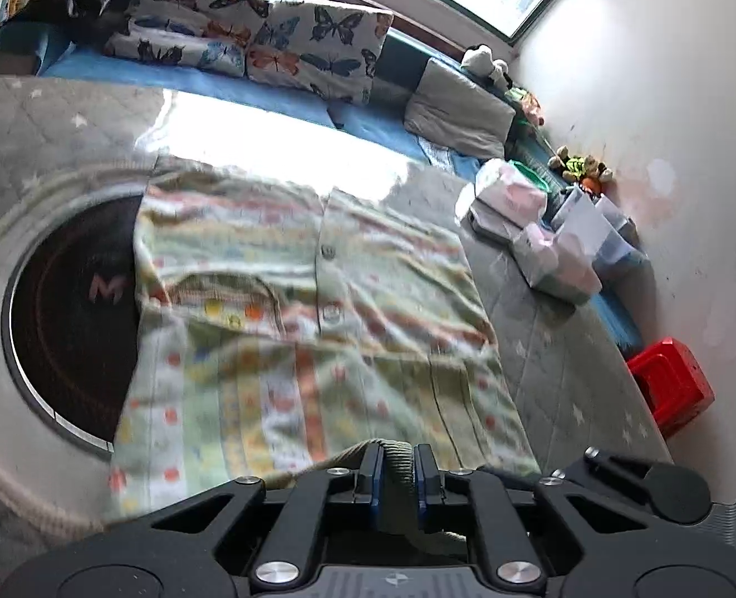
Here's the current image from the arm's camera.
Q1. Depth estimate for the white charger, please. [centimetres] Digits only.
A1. not in frame

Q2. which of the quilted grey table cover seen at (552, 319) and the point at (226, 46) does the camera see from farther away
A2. point at (226, 46)

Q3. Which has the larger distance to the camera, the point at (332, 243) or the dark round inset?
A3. point at (332, 243)

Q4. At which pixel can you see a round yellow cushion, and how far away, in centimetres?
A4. not in view

